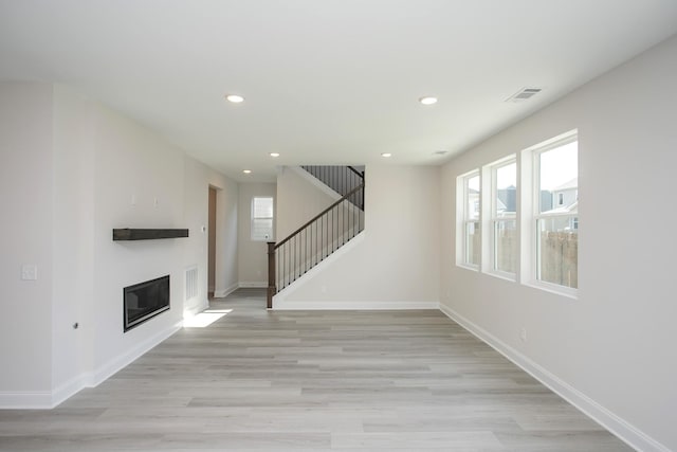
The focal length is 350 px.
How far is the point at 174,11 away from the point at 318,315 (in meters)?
4.96

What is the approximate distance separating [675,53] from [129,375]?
16.6 ft

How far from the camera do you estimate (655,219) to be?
7.45ft

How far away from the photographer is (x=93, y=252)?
3.27 meters

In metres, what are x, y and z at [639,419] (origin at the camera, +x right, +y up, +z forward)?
(2.01, -1.29, 2.35)

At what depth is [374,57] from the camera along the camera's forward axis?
2453 millimetres

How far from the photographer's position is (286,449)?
2365 millimetres

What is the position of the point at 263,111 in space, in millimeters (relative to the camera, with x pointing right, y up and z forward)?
(-750, 1149, 3545)

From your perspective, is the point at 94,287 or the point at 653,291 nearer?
the point at 653,291

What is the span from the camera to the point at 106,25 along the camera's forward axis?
2078 millimetres

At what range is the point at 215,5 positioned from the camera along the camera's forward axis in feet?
6.21

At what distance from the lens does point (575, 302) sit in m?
2.96

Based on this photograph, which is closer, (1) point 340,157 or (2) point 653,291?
(2) point 653,291

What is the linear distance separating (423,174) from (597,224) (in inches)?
155

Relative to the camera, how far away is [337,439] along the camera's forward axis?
8.09 ft

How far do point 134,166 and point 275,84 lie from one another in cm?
211

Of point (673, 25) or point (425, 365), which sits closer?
point (673, 25)

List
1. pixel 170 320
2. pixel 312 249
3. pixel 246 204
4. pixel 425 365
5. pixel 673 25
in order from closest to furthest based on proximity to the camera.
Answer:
1. pixel 673 25
2. pixel 425 365
3. pixel 170 320
4. pixel 312 249
5. pixel 246 204

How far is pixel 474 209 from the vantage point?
5.56m

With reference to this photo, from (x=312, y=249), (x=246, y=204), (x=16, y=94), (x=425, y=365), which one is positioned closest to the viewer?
(x=16, y=94)

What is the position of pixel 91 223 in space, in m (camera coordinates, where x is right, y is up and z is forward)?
(-2.29, 0.02, 3.26)

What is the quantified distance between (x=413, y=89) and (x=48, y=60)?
9.03 feet

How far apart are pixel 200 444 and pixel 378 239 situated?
181 inches
